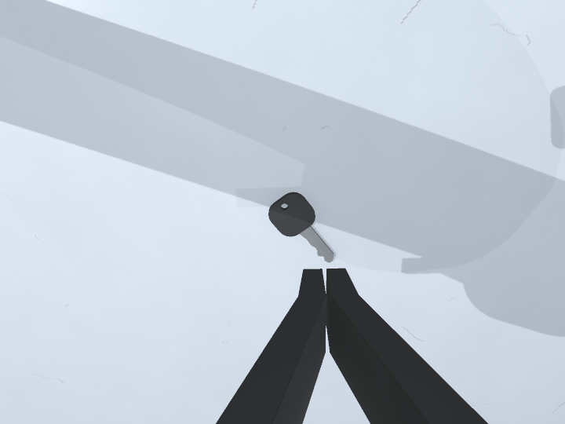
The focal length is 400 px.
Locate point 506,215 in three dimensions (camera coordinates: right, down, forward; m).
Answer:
(0.130, 0.002, 0.231)

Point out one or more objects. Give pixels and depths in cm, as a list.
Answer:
- key (298, 221): 22.7 cm

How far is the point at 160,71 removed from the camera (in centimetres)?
19.4

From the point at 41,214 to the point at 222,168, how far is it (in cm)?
10.7

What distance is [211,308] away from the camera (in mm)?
254

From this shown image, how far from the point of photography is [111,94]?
19.8 cm

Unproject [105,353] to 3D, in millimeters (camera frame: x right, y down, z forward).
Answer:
(-119, 95, 268)

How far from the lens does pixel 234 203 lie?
0.224 metres

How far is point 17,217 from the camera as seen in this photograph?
22.5 centimetres

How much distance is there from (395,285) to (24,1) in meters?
0.245

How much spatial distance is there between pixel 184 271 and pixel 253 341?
6.9 cm

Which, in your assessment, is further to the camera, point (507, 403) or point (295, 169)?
point (507, 403)

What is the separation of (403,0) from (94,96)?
156 millimetres

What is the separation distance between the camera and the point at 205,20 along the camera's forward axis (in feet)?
0.608

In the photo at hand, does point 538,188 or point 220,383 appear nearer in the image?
point 538,188

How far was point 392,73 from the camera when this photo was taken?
0.197 meters

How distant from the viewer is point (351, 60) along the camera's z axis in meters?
0.194

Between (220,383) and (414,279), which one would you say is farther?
(220,383)
